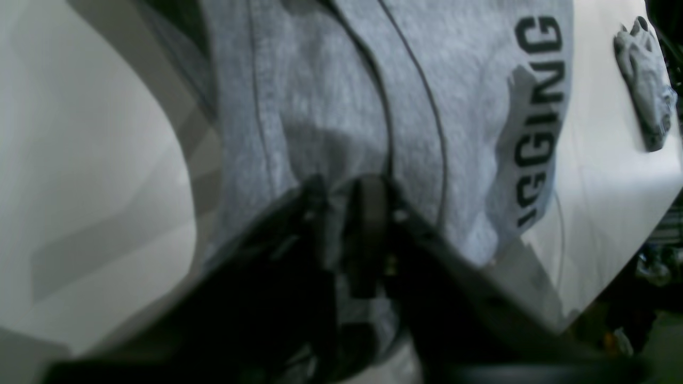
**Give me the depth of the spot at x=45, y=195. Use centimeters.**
The camera is 8.2 cm from the spot at x=45, y=195.

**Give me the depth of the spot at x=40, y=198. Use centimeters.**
The camera is 8.1 cm from the spot at x=40, y=198.

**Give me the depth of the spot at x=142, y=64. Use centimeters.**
The camera is 9.8 cm from the spot at x=142, y=64.

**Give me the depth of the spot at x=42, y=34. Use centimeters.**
The camera is 8.5 cm from the spot at x=42, y=34.

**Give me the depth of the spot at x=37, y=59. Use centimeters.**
The camera is 8.3 cm from the spot at x=37, y=59.

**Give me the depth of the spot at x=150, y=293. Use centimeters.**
The camera is 9.3 cm from the spot at x=150, y=293.

